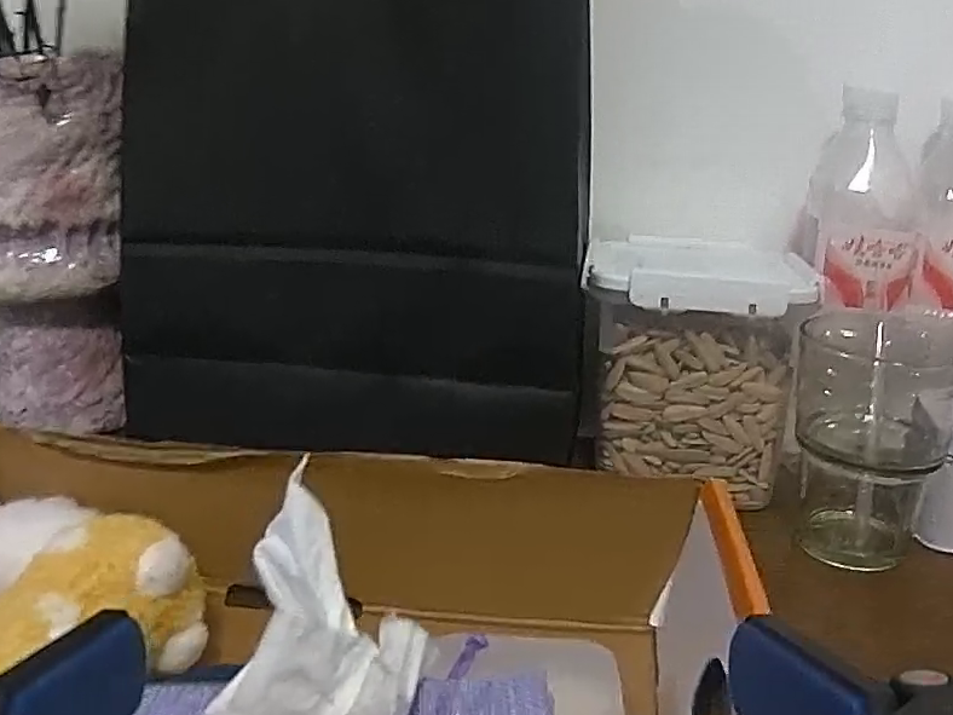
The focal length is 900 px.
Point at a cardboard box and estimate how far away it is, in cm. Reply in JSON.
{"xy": [644, 568], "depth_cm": 34.4}
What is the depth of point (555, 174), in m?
0.41
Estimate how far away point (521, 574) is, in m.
0.35
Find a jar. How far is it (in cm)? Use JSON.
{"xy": [697, 322], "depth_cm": 42.9}
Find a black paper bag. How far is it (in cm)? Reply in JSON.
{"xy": [354, 65], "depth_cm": 42.8}
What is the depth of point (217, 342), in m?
0.48
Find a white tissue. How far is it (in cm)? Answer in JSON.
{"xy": [321, 698], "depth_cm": 19.3}
